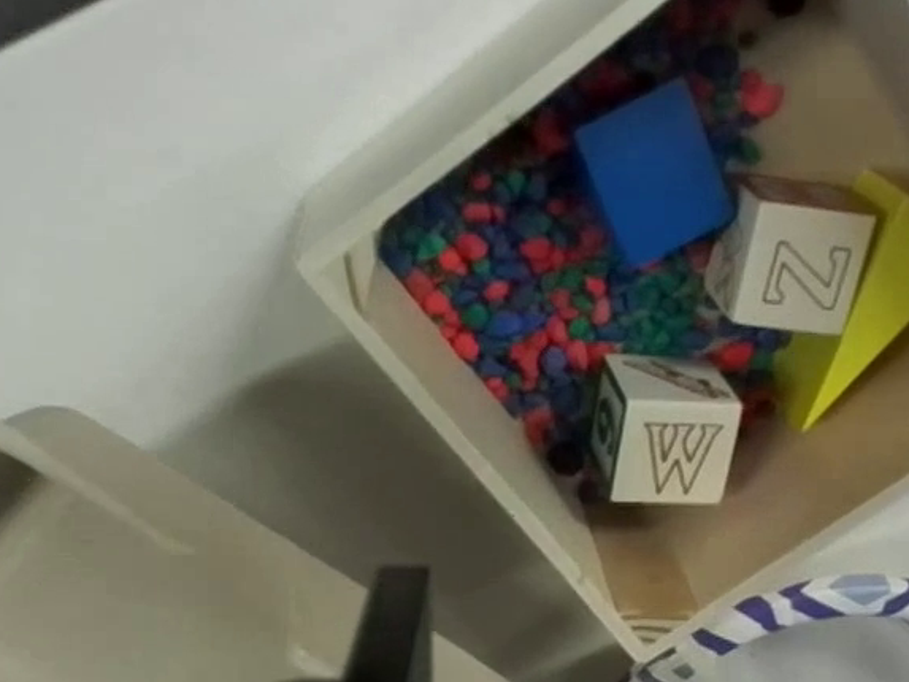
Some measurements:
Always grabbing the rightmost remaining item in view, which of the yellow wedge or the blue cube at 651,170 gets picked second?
The blue cube.
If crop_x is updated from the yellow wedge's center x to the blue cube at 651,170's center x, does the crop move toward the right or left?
Left.
